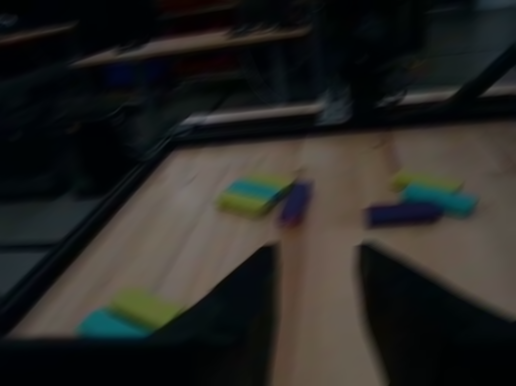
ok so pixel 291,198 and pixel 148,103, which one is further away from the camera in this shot Pixel 148,103, it's more distant.
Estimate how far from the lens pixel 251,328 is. It's about 64mm away.
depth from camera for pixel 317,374 Pixel 317,374 sits about 256mm away.
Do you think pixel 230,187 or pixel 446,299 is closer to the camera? Going with pixel 446,299.
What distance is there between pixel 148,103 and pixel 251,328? They're about 3497mm apart.
